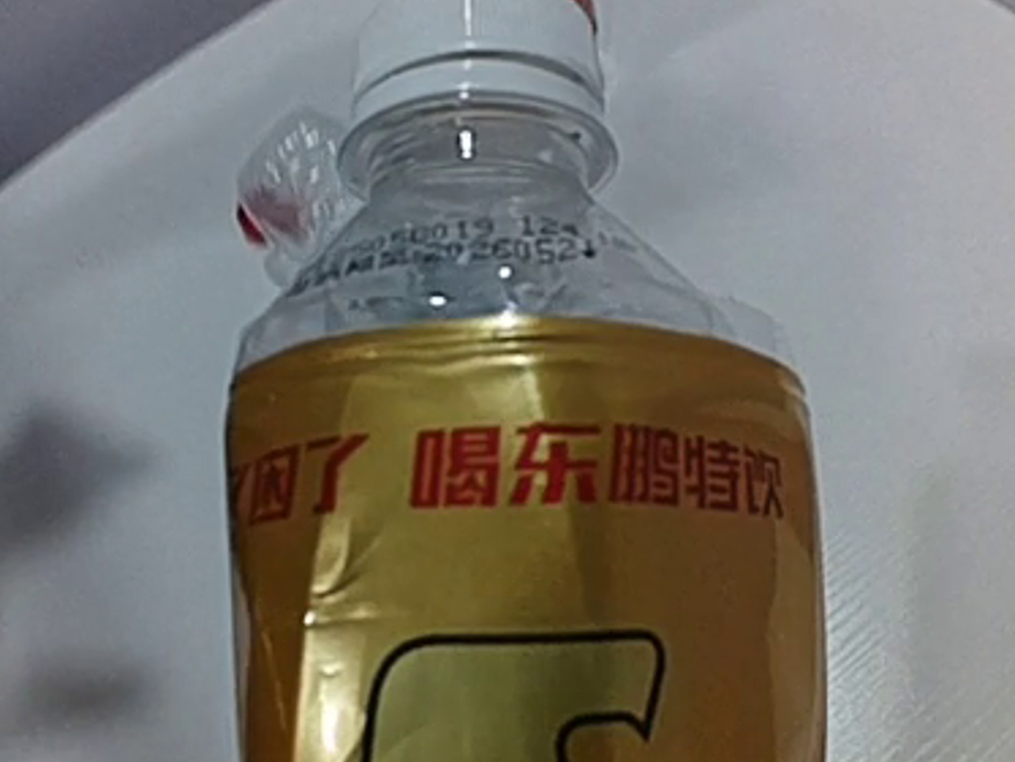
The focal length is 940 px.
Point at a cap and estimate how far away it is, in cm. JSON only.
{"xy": [472, 31], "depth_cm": 9.8}
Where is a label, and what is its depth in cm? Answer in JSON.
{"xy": [531, 608], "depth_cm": 6.5}
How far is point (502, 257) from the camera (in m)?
0.077
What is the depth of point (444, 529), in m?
0.066
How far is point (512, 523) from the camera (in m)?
0.066
